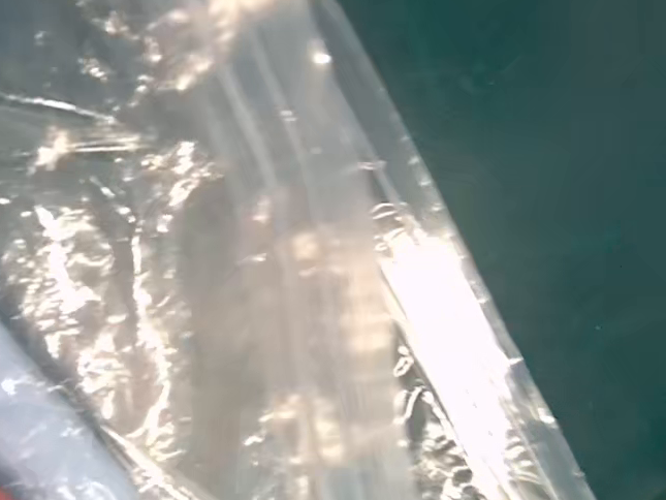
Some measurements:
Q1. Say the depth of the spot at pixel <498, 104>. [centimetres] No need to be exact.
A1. 22 cm.

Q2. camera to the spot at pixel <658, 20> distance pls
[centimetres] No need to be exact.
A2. 24 cm.

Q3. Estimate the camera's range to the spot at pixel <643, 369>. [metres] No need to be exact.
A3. 0.29 m.

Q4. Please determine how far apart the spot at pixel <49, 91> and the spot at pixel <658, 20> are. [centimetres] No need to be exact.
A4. 19 cm.

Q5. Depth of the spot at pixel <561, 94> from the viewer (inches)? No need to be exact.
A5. 9 in.

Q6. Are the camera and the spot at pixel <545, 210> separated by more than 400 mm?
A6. Nope.

